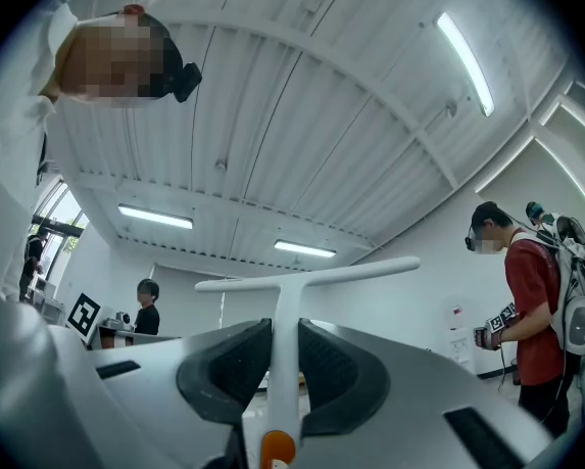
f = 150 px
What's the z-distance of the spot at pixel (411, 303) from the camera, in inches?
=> around 87.3 inches
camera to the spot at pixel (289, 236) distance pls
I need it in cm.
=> around 298.6 centimeters
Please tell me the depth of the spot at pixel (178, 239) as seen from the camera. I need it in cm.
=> around 282.8 centimeters
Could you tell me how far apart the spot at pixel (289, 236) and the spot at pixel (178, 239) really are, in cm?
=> around 238.5 centimeters
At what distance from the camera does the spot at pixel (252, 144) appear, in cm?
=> around 152.4 centimeters
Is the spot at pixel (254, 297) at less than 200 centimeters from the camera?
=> no
